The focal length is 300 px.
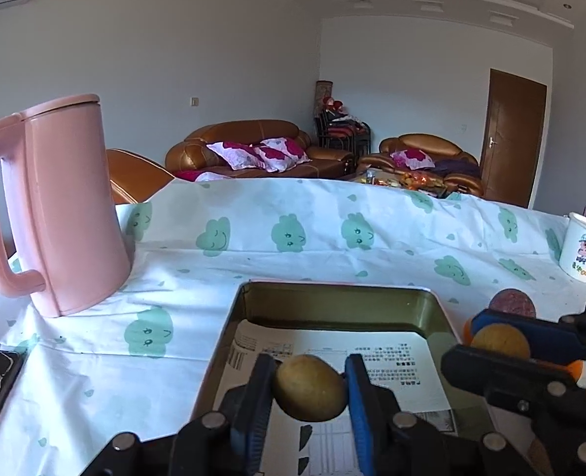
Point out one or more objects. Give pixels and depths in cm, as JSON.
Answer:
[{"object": "paper-lined tin tray", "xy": [338, 295], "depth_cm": 22.4}, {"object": "olive-brown oval fruit", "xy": [310, 388], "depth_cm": 9.3}]

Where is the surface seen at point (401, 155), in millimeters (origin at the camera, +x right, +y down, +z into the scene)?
(1296, -1036, 3420)

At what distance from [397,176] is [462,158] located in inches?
70.19

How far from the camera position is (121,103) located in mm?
1992

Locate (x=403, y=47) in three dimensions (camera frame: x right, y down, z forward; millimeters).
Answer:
(1560, -2929, 3637)

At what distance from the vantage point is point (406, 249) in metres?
0.385

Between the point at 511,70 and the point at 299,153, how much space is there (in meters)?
3.347

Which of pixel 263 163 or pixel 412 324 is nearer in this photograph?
pixel 412 324

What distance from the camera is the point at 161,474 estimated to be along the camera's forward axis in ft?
0.182

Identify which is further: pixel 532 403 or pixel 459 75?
pixel 459 75

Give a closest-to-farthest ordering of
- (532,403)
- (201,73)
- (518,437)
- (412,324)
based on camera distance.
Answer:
1. (532,403)
2. (518,437)
3. (412,324)
4. (201,73)

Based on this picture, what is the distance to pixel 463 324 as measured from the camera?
0.788 ft

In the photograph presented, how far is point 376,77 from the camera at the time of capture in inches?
157.98

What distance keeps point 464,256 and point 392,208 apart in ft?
0.407

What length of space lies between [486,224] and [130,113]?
8.425 ft

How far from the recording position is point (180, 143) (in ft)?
8.342

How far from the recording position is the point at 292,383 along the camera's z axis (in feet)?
0.312

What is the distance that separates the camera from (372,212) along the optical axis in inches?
16.40
